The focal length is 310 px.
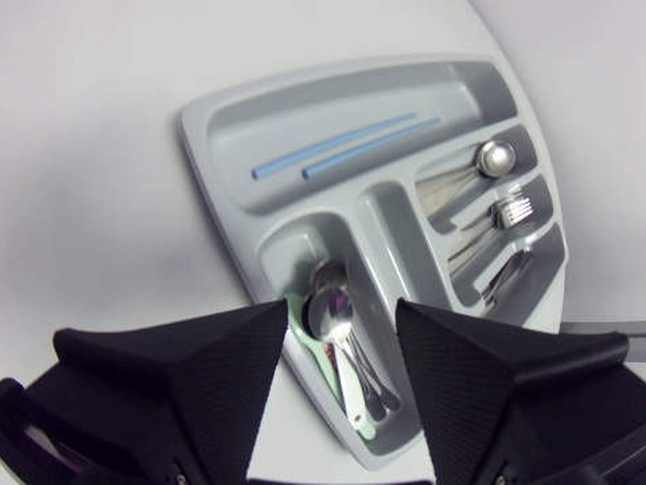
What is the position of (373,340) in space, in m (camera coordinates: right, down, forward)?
(0.036, 0.072, 0.214)

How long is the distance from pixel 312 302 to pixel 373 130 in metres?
0.157

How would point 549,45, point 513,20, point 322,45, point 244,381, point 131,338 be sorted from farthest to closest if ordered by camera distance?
point 513,20 → point 549,45 → point 322,45 → point 244,381 → point 131,338

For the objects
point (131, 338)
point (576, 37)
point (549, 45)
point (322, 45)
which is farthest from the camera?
point (549, 45)

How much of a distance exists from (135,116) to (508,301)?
38.7 centimetres

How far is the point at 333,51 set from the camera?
0.244 meters

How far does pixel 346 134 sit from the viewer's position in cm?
23.6

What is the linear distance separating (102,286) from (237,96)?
0.142 meters

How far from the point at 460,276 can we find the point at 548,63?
1.564ft

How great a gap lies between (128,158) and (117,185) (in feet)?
0.062

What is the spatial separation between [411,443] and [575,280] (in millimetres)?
660

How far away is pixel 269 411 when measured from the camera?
188 millimetres

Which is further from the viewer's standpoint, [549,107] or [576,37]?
[549,107]

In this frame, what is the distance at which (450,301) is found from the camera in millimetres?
211

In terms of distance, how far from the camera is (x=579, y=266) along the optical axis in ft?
1.749

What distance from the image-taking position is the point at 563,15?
11.65 inches

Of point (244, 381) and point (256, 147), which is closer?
point (244, 381)

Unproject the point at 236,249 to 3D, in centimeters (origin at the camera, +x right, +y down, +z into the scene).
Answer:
(-4.7, 0.4, 16.1)

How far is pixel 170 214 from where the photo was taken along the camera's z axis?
0.175m

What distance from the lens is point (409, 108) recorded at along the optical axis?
0.276m

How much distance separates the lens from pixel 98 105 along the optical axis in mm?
153

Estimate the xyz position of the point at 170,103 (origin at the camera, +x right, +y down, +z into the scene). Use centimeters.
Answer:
(-10.8, -9.4, 17.8)
